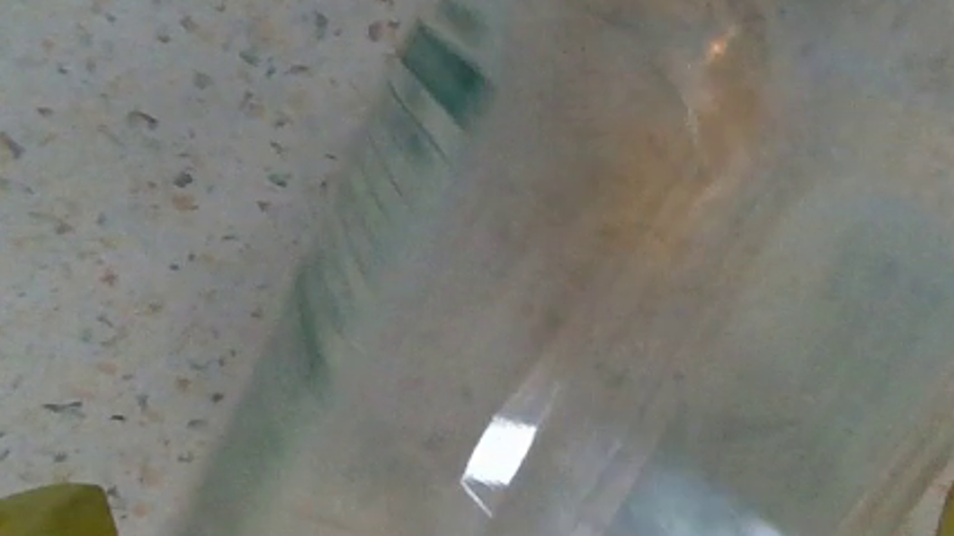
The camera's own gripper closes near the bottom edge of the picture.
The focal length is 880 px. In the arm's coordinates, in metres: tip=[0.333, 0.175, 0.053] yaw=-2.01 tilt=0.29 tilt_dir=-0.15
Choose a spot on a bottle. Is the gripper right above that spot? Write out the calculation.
Bottle: pixel (660, 298)
Going straight down, the gripper lands at: (547, 383)
Offset right in the picture ≈ 0.017 m
Offset up in the picture ≈ 0.013 m
Picture right, in the arm's axes = (cos(yaw), sin(yaw)) = (cos(-2.01), sin(-2.01)) = (-0.425, -0.905)
Picture up, in the arm's axes = (-sin(yaw), cos(yaw)) = (0.905, -0.425)
Move = offset right · picture right + offset up · picture up = 0.017 · (-0.425, -0.905) + 0.013 · (0.905, -0.425) = (0.005, -0.021) m
New position = tip + move = (0.333, 0.175) + (0.005, -0.021) = (0.338, 0.154) m
Distance to move = √(0.005² + (-0.021)²) = 0.022 m
Lined up (within 0.02 m)? 0.022 ≥ 0.02, so no
